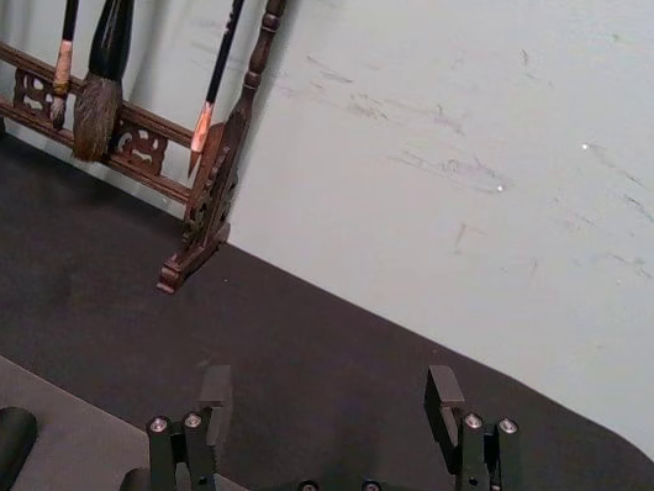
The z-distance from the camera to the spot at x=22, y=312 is 11.6 inches.
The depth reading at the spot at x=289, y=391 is 12.7 inches.
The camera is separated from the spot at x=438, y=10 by 13.2 inches.
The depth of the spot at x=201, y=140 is 13.6 inches.
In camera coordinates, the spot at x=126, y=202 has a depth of 17.4 inches.
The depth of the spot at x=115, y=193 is 17.5 inches.
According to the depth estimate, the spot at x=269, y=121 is 15.6 inches from the camera.
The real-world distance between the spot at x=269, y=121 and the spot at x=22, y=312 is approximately 8.9 inches.
